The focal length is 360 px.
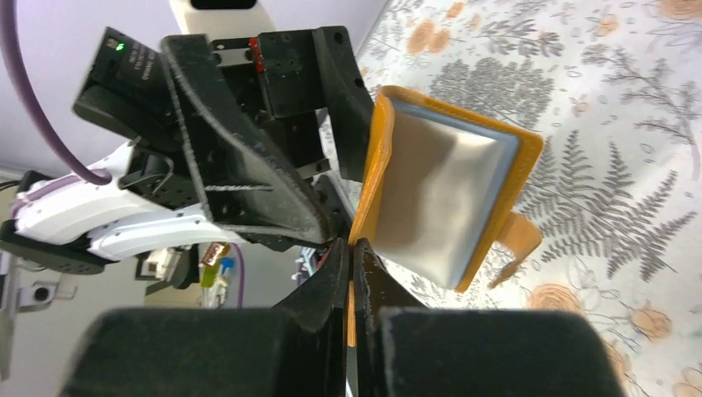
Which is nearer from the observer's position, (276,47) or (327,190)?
(276,47)

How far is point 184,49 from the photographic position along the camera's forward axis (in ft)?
0.560

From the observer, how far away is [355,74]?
0.226m

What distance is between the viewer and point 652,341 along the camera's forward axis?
0.697 ft

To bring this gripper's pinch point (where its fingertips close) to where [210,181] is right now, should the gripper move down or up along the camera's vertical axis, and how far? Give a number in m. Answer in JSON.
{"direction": "up", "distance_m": 0.030}

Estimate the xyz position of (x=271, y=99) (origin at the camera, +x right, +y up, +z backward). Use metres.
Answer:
(-0.049, 0.062, -0.214)

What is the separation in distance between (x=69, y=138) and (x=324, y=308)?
71.4 cm

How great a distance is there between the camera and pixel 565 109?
28.9 cm

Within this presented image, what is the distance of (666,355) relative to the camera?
206 millimetres

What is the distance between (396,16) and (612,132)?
36.8cm

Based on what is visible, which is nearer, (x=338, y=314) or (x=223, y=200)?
(x=338, y=314)

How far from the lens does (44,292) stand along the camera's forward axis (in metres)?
0.671

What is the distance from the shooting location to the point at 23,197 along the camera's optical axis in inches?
15.18

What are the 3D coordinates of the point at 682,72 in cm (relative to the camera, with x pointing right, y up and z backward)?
(21.5, 8.5, -23.3)

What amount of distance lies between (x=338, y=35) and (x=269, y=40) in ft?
0.149

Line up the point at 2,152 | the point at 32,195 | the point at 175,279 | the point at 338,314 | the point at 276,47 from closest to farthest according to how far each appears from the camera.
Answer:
1. the point at 338,314
2. the point at 276,47
3. the point at 32,195
4. the point at 2,152
5. the point at 175,279

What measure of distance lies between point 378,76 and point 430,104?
381mm

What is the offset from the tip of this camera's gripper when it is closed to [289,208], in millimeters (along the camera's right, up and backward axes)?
(-29, 16, -17)

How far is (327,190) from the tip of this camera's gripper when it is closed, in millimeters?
378

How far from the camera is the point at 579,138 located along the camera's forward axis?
0.274 m

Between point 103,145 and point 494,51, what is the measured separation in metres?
0.640

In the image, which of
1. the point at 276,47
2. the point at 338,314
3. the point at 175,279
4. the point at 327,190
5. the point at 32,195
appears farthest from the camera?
the point at 175,279

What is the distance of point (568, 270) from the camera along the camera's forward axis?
10.19 inches

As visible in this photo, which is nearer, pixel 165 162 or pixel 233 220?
pixel 233 220

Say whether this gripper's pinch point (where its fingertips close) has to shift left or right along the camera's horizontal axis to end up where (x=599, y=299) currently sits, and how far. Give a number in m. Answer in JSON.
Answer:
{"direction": "right", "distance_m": 0.166}

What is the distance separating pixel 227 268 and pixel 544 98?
2.419ft

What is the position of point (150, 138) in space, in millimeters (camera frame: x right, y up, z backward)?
(-149, 47, -260)
